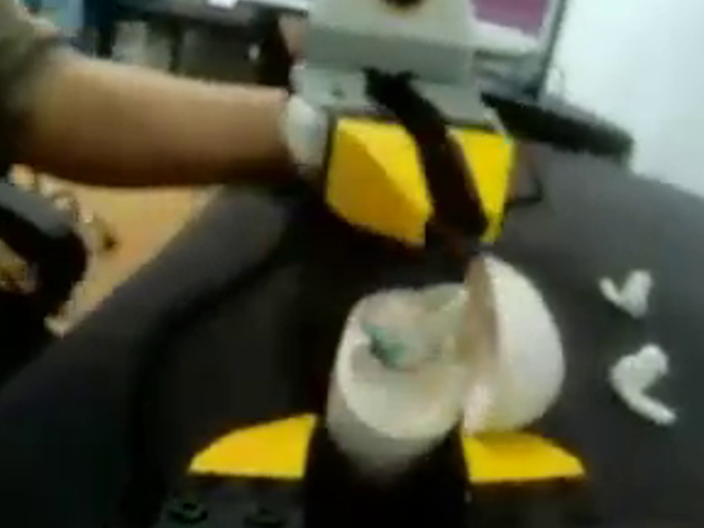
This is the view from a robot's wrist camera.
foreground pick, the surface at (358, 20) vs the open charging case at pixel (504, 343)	the open charging case at pixel (504, 343)
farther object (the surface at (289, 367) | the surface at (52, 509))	the surface at (289, 367)
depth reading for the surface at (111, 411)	12.1 cm
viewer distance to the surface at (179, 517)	7.3 cm
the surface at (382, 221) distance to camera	13.7 cm
